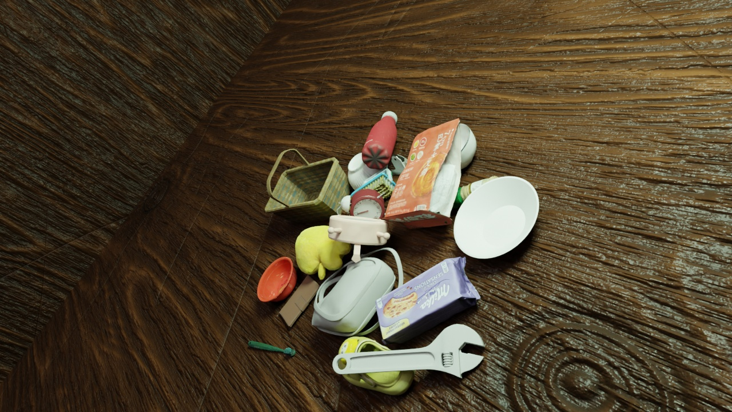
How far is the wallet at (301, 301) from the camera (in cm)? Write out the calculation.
Opposite edges: (314, 280), (283, 321)
Physical span ≈ 12.6 cm
Span in the image = √((314 - 283)² + (321 - 280)²) = 51 px
Focal length ≈ 520 px
Distance = focal length · physical span / span in the image = 520 · 12.6 / 51 = 128.5 cm
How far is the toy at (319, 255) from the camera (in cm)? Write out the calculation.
Opposite edges: (299, 233), (340, 267)
Physical span ≈ 12.8 cm
Span in the image = √((340 - 299)² + (267 - 233)²) = 53 px
Distance = focal length · physical span / span in the image = 520 · 12.8 / 53 = 125.6 cm
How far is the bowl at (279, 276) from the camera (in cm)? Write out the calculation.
Opposite edges: (291, 259), (261, 301)
Physical span ≈ 13.4 cm
Span in the image = √((291 - 261)² + (301 - 259)²) = 52 px
Distance = focal length · physical span / span in the image = 520 · 13.4 / 52 = 134.0 cm
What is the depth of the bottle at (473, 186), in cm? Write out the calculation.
Opposite edges: (453, 208), (495, 175)
Physical span ≈ 11.0 cm
Span in the image = √((495 - 453)² + (208 - 175)²) = 53 px
Distance = focal length · physical span / span in the image = 520 · 11.0 / 53 = 107.9 cm
